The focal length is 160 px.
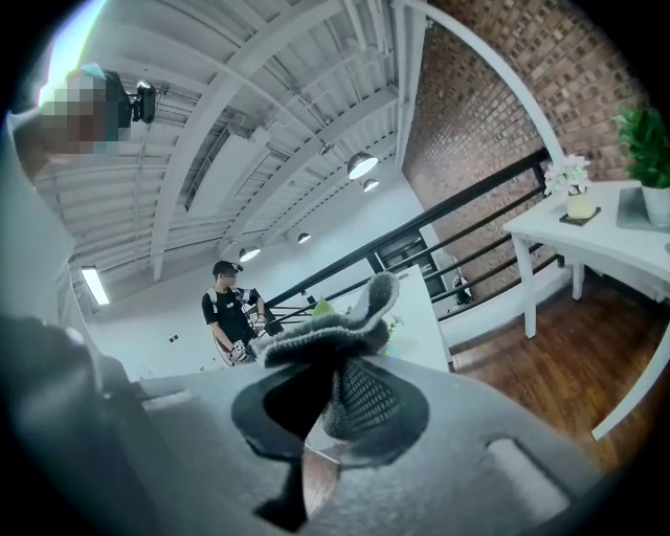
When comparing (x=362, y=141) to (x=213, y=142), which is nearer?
(x=213, y=142)

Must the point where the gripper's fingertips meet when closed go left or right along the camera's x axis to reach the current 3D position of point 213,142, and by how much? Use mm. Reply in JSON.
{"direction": "left", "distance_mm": 1473}

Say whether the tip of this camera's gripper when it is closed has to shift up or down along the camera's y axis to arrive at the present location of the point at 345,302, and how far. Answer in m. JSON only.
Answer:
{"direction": "down", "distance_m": 0.158}

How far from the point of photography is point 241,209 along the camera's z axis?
10.549 feet

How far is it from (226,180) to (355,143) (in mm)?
3083

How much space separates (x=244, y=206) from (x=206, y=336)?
10.362 ft

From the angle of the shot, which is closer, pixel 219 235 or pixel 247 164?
pixel 247 164

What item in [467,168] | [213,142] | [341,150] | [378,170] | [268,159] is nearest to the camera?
[213,142]

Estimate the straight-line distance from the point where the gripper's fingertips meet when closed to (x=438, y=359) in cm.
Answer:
30.9

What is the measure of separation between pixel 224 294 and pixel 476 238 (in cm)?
381.8

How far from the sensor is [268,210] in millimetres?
4218

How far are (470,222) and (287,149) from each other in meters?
3.475

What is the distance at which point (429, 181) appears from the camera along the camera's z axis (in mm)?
3245

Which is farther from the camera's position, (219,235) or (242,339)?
(219,235)

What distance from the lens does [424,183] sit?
366.2cm

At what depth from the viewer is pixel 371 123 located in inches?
103.80

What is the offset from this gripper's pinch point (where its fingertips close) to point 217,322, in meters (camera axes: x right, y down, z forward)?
(-1.099, 0.454, 1.114)

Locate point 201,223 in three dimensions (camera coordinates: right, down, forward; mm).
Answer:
(-2787, -930, 2616)

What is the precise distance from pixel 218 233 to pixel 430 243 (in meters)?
6.820

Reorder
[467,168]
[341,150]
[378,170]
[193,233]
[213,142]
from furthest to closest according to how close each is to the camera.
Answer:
1. [378,170]
2. [341,150]
3. [193,233]
4. [467,168]
5. [213,142]

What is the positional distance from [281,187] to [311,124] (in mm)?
1325

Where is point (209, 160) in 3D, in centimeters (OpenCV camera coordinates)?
(-148.6, -126.8, 134.1)

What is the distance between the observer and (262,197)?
2.969 meters

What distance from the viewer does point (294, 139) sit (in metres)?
2.171

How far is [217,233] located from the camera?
11.183ft

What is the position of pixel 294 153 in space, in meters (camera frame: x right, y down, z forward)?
(-0.770, -2.129, 2.491)

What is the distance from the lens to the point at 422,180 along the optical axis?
3.697 metres
